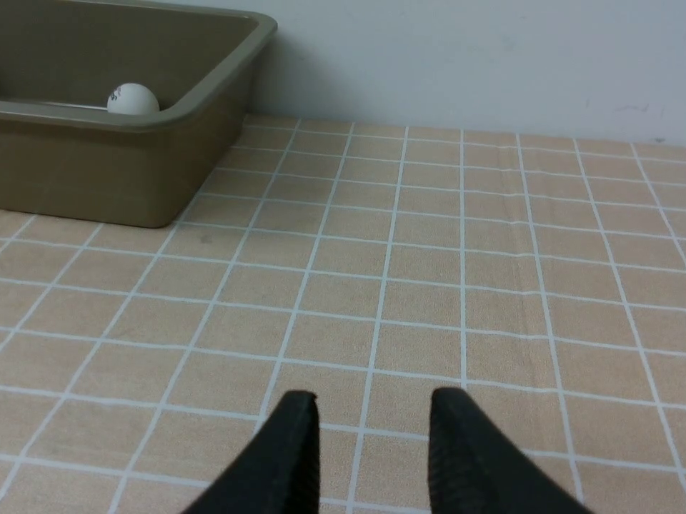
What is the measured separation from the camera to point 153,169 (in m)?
0.393

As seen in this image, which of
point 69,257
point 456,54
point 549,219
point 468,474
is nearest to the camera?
point 468,474

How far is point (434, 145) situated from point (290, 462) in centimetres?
48.8

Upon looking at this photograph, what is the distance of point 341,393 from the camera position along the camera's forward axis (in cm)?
31.6

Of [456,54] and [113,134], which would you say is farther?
[456,54]

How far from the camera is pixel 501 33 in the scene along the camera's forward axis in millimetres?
529

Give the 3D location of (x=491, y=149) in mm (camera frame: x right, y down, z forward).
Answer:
(126, -91, 550)

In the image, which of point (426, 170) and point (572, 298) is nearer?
point (572, 298)

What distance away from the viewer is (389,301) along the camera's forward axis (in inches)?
14.83

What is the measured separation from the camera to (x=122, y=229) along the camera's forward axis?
17.08 inches

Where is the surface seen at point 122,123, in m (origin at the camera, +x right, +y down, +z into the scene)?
(-0.120, -0.073, 0.358)

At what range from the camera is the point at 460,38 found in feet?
1.758

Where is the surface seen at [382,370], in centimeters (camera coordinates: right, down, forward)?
(2.0, 5.8, 32.9)

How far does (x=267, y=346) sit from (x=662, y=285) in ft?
0.796

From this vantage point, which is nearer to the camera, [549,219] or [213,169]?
[549,219]

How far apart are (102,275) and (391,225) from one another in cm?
18.9

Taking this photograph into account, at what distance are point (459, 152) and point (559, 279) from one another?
0.181 meters

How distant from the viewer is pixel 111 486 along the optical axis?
27.0 centimetres

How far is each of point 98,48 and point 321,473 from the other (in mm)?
436

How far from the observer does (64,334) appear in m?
0.348

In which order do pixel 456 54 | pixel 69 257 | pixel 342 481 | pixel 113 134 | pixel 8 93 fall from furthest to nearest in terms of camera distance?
pixel 8 93
pixel 456 54
pixel 69 257
pixel 113 134
pixel 342 481

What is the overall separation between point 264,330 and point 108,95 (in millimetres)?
330

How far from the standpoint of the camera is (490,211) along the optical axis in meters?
0.466
